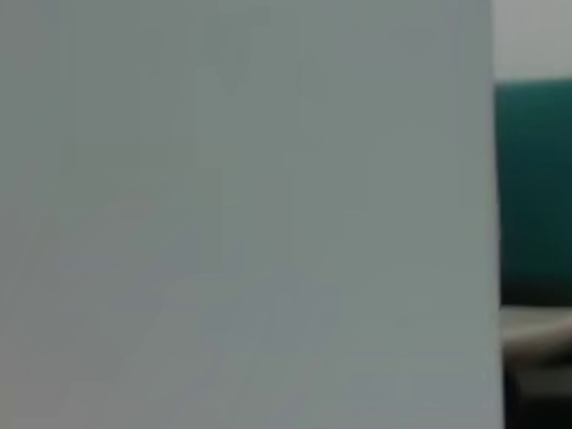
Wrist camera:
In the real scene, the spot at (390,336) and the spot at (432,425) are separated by 60 mm, point to point.
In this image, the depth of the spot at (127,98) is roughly 858 mm.
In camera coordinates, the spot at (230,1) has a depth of 844 mm.
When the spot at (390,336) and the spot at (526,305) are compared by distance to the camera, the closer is the spot at (390,336).
